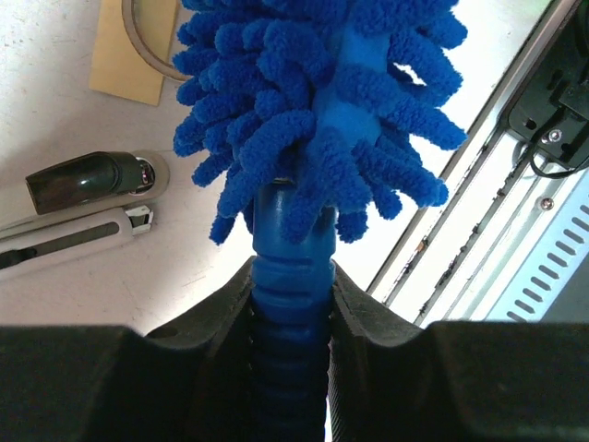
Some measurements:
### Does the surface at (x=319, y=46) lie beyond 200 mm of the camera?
no

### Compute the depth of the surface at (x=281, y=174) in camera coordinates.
97 mm

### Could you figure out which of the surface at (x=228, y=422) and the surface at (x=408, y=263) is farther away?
the surface at (x=408, y=263)

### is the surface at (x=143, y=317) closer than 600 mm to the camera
yes

